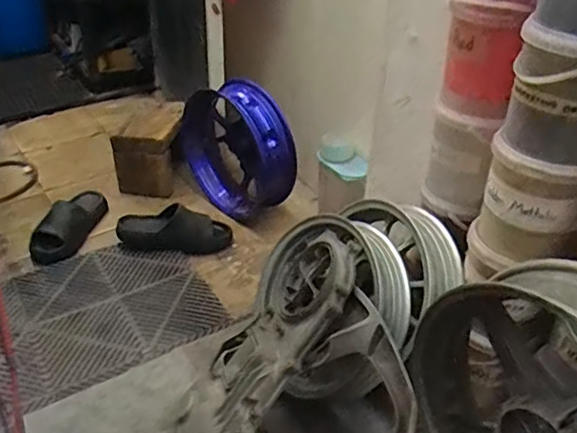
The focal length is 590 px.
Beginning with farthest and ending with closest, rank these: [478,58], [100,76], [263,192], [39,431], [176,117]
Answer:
[100,76] → [176,117] → [263,192] → [39,431] → [478,58]

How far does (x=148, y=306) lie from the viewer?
1.306 m

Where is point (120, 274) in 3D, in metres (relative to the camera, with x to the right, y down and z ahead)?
(-0.400, 0.138, 1.380)

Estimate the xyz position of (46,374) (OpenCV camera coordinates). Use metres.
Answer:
(-0.478, 0.311, 1.137)

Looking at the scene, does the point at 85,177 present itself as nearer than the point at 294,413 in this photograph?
No

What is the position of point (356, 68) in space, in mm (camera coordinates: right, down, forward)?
(160, -348, 1400)

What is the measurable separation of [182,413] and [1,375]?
434 millimetres

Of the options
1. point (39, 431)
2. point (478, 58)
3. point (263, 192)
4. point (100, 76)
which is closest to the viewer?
point (478, 58)

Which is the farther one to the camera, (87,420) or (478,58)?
(87,420)

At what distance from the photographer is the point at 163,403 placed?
108.0 cm

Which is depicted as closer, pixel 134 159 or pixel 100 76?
pixel 134 159

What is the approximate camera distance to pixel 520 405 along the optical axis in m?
0.778

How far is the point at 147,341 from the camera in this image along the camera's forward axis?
4.016 feet

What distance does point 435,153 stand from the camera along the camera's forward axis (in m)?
1.044

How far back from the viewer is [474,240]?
99.7cm

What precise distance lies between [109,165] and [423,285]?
1.121m

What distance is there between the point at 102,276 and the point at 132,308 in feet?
0.438

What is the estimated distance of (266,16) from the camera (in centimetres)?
159.8

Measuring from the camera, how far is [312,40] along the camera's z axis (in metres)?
1.563

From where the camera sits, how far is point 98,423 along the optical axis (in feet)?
3.390

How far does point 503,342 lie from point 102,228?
3.539 feet

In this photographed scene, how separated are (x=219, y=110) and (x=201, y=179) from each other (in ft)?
0.646

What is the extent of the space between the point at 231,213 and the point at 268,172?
193mm
